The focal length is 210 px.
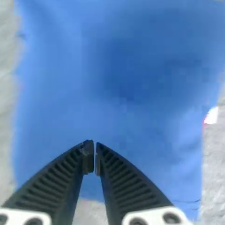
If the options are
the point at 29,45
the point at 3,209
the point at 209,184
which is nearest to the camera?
the point at 3,209

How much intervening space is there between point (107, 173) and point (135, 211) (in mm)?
27

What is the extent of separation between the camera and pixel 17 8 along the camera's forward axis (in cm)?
16.0

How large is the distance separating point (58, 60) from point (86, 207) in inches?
5.85

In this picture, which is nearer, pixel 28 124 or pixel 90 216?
pixel 28 124

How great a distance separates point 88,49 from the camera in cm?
16.7

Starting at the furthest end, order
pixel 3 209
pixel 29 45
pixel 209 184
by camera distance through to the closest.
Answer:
pixel 209 184 > pixel 29 45 > pixel 3 209

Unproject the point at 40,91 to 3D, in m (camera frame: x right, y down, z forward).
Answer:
(-0.060, -0.018, 0.176)

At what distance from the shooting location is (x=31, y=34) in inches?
6.51

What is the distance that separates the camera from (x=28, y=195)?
0.278 feet

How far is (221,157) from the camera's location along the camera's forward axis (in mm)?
209

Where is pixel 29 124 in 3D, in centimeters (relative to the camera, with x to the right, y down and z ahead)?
(-7.2, 1.1, 18.3)

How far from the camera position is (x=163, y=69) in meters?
0.17

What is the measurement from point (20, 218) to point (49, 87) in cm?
12.1

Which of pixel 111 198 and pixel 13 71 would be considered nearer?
pixel 111 198

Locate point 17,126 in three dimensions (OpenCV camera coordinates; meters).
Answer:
(-0.084, 0.012, 0.186)

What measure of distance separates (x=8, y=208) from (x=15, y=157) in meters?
0.13

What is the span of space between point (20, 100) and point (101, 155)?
100 millimetres

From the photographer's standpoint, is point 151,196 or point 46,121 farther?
point 46,121

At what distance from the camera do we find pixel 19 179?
196mm

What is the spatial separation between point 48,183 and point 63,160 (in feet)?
0.06

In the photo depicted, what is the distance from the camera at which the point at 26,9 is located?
16.0cm

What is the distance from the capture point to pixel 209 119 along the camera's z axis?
0.20 m
